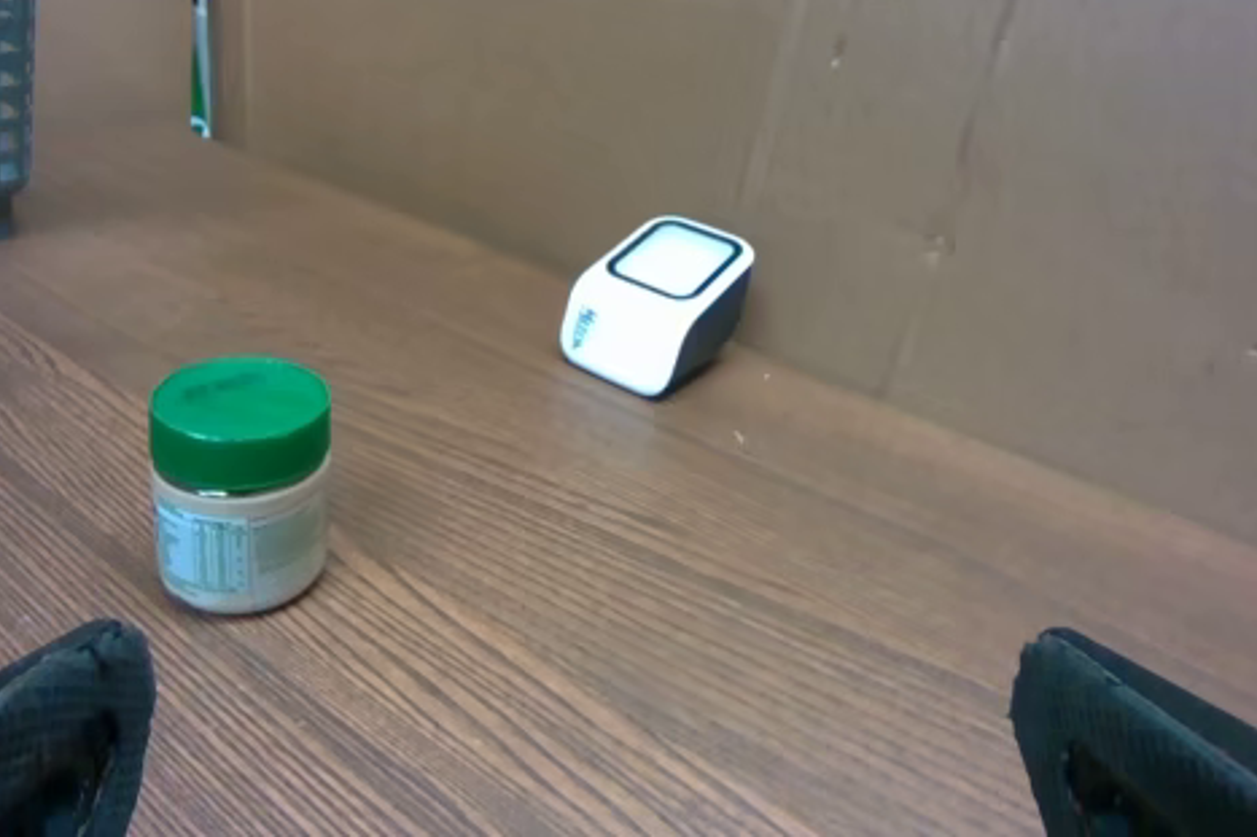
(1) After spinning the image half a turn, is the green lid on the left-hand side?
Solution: no
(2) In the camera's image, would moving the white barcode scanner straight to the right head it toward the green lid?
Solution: no
